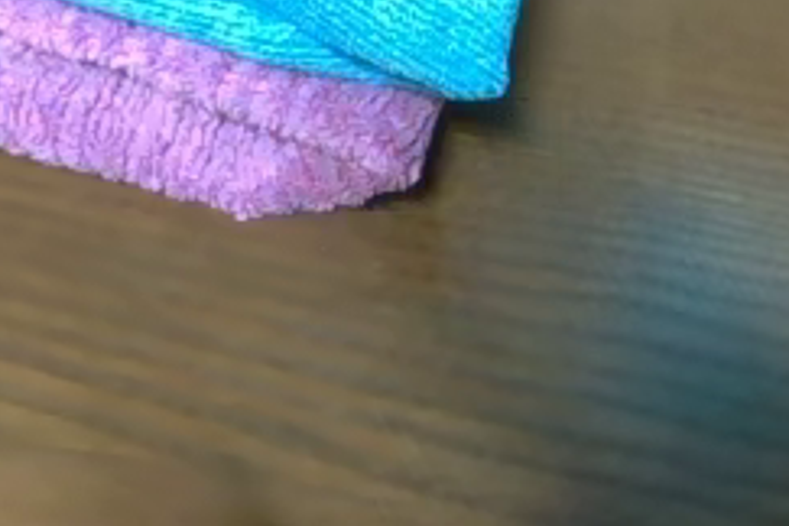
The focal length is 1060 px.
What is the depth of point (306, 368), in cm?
20.4
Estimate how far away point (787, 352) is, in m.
0.203
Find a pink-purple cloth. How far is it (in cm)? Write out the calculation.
Pixel: (99, 92)
Edges: (56, 164), (106, 13)
Apparent size = √((106 − 56)² + (164 − 13)²) = 159 px
Actual size ≈ 3.3 cm
Depth = focal length × actual size / apparent size = 1060 × 3.3 / 159 = 22.0 cm
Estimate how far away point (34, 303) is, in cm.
21.2
